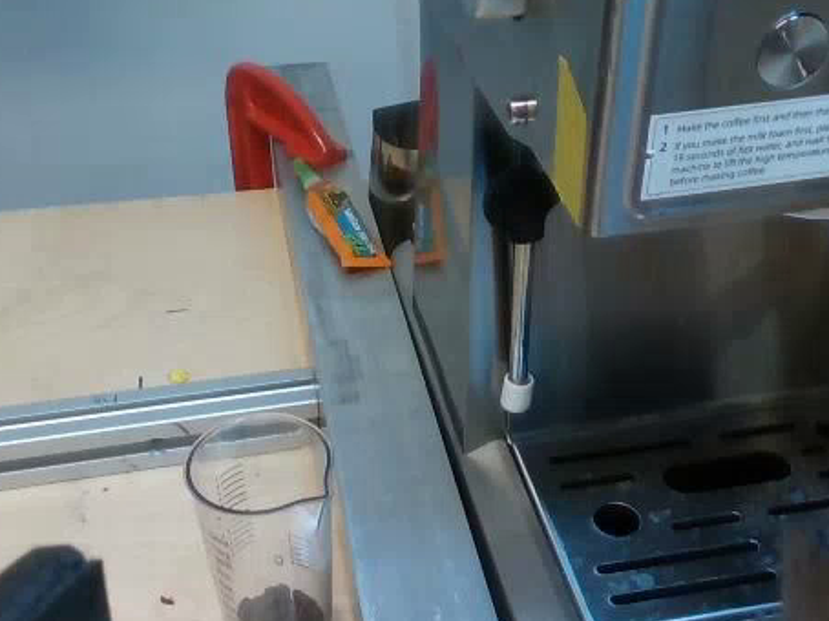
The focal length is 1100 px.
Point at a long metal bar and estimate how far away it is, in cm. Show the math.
Pixel: (95, 435)
Edge pixels: (66, 401), (76, 477)
Size in the image = sqrt((76 - 66)**2 + (477 - 401)**2) = 77 px
Physical size ~ 3.7 cm
Distance = focal length * physical size / size in the image = 1100 * 3.7 / 77 = 52.9 cm
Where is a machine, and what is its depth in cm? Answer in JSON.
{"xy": [705, 313], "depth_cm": 47.1}
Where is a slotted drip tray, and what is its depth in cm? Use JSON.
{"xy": [669, 512], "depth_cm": 45.1}
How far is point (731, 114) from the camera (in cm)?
28.5
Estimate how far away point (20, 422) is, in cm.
54.0
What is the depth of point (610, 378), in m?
0.480
